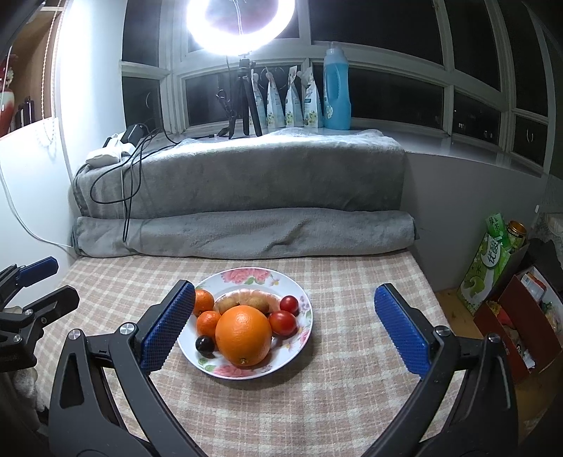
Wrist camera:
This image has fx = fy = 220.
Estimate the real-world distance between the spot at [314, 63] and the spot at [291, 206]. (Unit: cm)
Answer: about 88.2 cm
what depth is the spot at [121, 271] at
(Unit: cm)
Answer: about 36.0 cm
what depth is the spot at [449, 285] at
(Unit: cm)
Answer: about 52.8 cm
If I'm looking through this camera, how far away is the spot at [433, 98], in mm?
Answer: about 900 mm
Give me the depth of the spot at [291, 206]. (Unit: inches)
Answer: about 16.1 in
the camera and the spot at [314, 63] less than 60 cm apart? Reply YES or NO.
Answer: NO
